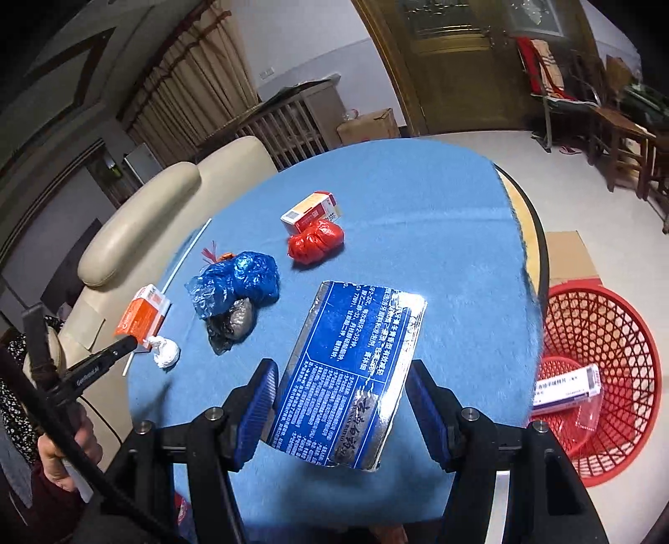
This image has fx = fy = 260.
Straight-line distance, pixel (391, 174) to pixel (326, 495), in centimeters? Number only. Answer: 50.7
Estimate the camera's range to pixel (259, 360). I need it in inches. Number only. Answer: 11.3
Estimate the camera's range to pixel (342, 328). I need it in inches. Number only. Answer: 4.6
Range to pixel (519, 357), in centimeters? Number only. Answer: 17.2
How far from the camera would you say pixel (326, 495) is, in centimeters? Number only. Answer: 16.2
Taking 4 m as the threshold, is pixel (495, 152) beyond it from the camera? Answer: No.
